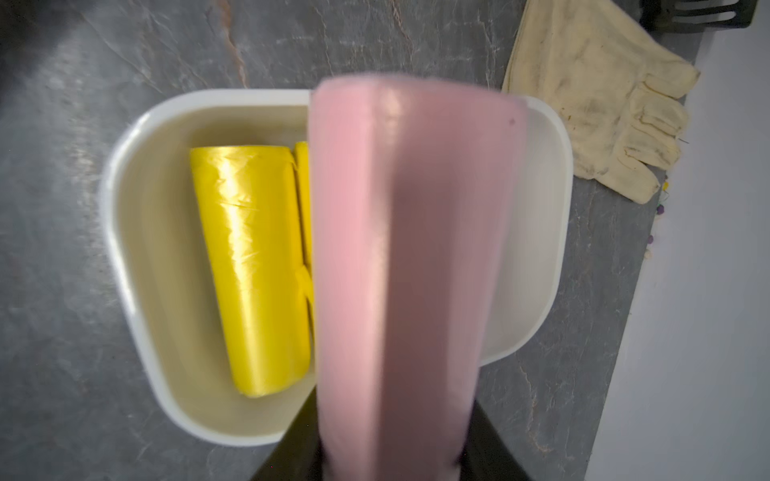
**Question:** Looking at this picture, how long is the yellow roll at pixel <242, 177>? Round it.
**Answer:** About 0.12 metres.

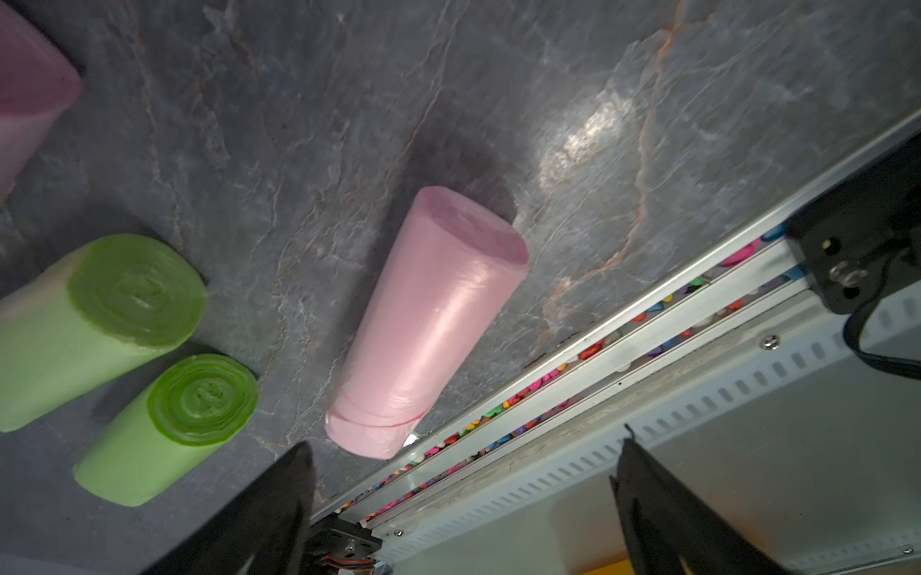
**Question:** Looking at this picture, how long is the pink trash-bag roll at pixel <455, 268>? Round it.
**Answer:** About 0.13 metres.

